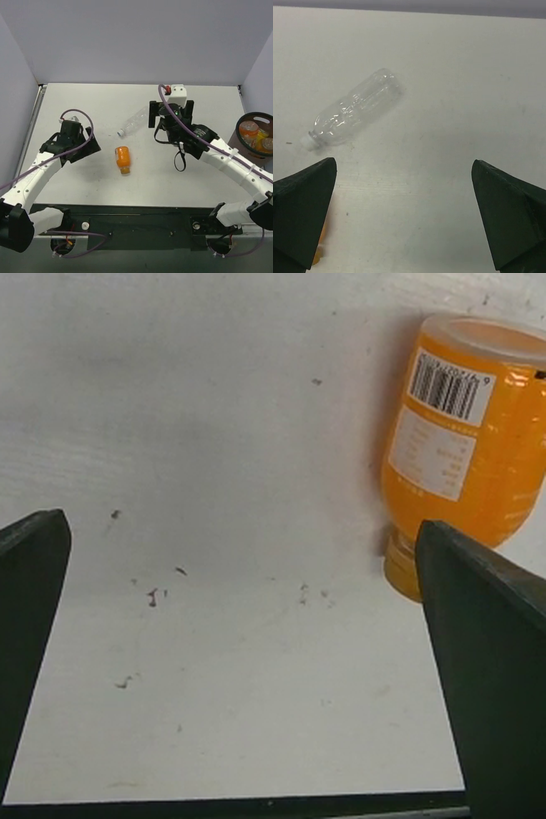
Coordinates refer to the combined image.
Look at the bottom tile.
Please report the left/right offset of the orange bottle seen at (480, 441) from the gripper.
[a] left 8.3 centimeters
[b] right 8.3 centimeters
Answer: [b] right 8.3 centimeters
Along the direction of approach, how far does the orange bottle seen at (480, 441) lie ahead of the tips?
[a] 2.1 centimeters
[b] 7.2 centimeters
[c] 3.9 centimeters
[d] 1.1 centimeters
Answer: [b] 7.2 centimeters
